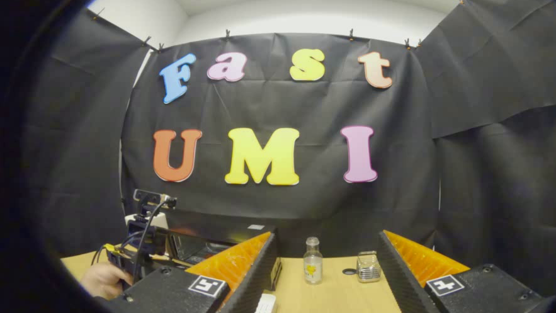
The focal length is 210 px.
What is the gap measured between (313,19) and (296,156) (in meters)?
1.415

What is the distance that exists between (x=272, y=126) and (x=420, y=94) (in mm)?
789

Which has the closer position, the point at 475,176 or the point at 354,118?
the point at 475,176

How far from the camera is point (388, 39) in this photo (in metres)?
0.931

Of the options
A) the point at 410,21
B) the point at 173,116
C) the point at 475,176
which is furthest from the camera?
the point at 410,21

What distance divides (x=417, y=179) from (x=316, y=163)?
1.575 ft

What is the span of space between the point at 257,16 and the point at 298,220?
1906 mm

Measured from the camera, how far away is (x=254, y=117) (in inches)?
37.11

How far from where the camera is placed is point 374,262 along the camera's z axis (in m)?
0.499

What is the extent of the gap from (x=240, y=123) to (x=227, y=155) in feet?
0.604

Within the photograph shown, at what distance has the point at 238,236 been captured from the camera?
0.556 meters

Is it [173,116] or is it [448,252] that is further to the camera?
[173,116]

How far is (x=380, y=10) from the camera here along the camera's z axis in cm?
130.3

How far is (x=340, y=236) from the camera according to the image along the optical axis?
2.611ft

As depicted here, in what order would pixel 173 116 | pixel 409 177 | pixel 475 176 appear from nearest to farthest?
pixel 475 176, pixel 409 177, pixel 173 116

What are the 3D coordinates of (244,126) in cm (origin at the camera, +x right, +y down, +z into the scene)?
(-16.2, -15.7, 94.2)

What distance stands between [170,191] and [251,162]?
0.485 m

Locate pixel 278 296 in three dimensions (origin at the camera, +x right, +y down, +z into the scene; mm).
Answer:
(-30, 460, 457)

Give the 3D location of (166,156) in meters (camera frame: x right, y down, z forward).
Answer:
(-0.601, 0.000, 0.954)

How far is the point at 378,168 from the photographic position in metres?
0.815

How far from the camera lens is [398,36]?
925 mm

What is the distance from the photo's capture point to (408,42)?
35.03 inches

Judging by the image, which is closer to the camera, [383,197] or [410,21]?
[383,197]
